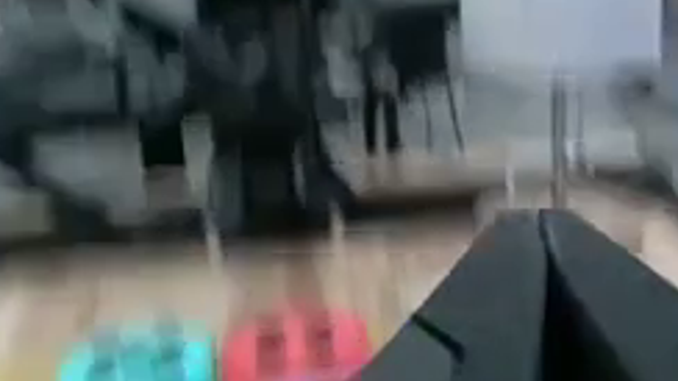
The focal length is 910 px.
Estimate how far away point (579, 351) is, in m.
0.080
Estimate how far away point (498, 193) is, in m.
0.839
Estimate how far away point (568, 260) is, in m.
0.089
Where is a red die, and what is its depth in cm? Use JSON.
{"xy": [293, 349], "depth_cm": 46.8}
